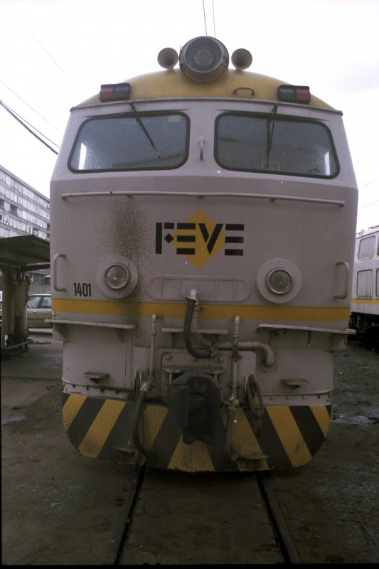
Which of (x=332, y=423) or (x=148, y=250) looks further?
(x=332, y=423)

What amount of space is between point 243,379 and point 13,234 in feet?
200

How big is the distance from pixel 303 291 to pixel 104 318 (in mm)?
1616

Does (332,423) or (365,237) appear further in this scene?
(365,237)

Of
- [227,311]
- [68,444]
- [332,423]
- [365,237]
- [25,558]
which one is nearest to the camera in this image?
[25,558]

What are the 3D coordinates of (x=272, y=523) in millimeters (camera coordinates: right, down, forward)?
(609, 1753, 3477)

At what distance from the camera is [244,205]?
12.2 ft

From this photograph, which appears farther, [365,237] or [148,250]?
[365,237]

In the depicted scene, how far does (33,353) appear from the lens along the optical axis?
11.7 m

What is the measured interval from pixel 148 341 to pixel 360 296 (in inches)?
520

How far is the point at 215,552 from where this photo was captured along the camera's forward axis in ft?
10.2

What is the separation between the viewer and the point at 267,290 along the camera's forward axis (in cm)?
370

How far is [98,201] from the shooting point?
3.83 m

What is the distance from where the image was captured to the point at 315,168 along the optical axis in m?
4.03

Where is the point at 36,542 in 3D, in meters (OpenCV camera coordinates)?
(-1.02, 1.73, 3.18)

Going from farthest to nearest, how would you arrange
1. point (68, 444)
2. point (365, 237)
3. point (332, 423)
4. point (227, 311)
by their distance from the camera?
point (365, 237) → point (332, 423) → point (68, 444) → point (227, 311)

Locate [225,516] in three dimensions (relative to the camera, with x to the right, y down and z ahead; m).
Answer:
(0.27, 1.75, 3.59)

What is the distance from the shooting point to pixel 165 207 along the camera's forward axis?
3734 mm

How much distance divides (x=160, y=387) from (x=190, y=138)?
2047mm

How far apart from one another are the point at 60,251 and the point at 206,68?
1.97 meters

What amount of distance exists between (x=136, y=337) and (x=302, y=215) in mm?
1646

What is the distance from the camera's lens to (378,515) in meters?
3.69

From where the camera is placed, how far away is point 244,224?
3.72m
